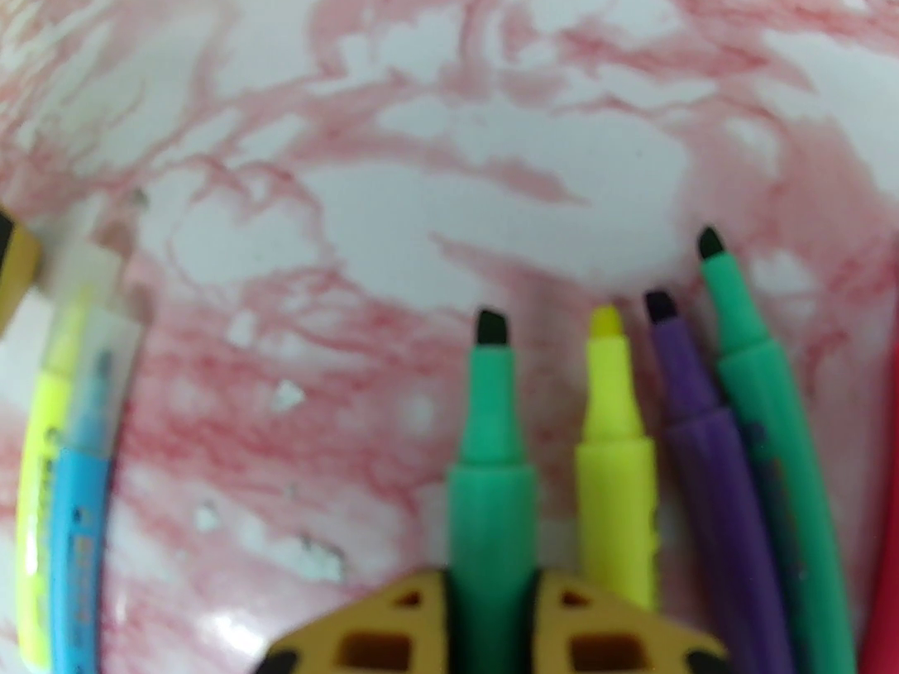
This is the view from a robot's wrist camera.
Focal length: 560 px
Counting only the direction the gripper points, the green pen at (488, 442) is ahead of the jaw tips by 1.0 centimetres.
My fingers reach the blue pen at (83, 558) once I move 10.6 centimetres to the left, 1.2 centimetres down and 0.3 centimetres forward.
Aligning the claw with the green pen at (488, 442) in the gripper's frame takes 0.3 centimetres to the left and 3.0 centimetres up.
